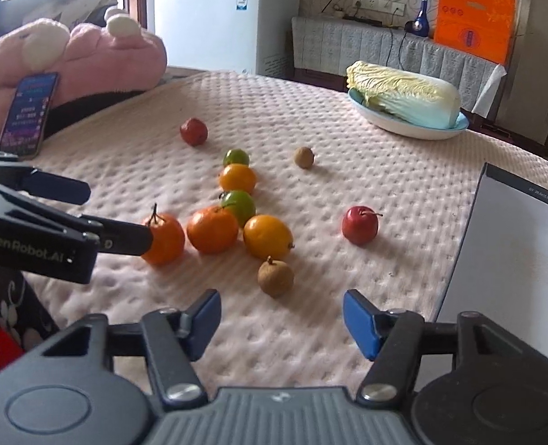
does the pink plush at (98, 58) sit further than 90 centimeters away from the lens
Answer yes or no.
no
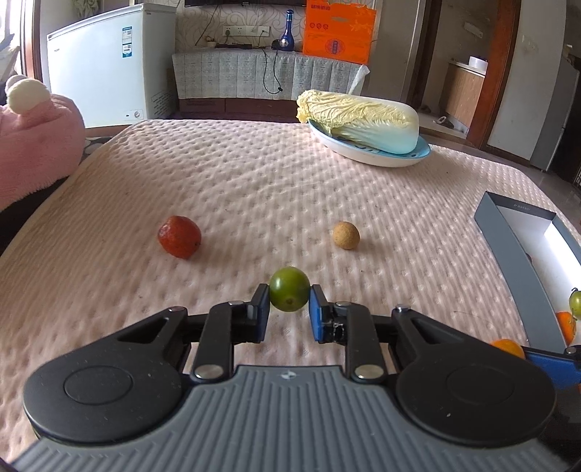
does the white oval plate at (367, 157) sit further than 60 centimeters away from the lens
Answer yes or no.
no
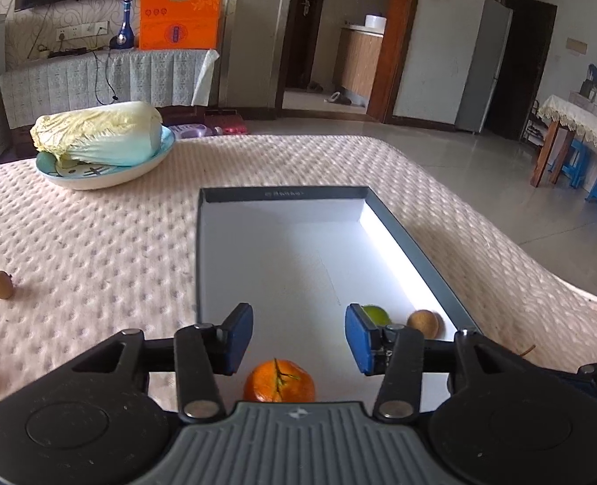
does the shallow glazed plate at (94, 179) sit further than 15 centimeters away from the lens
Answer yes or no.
yes
